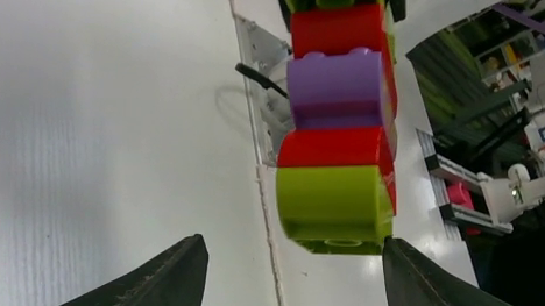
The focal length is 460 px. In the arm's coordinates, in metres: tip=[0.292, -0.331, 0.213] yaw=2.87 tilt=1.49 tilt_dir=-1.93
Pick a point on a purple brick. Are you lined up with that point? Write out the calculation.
Purple brick: pixel (335, 91)
Spot straight below the gripper: (292, 247)
Offset right in the picture ≈ -0.012 m (measured parallel to the ground, though from here the point appears right of the landing spot)
Offset up in the picture ≈ 0.042 m
Picture right, in the arm's axes = (cos(yaw), sin(yaw)) = (cos(2.87), sin(2.87)) = (-0.963, 0.268)
Picture up, in the arm's axes = (-sin(yaw), cos(yaw)) = (-0.268, -0.963)
Move = offset right × picture right + offset up × picture up = -0.012 × (-0.963, 0.268) + 0.042 × (-0.268, -0.963) = (0.000, -0.044) m
Goal = tip + move = (0.292, -0.331) + (0.000, -0.044) = (0.292, -0.375) m
Length of the move = √(0.000² + (-0.044)²) = 0.044 m
Lined up (within 0.02 m)? 0.044 ≥ 0.02, so no
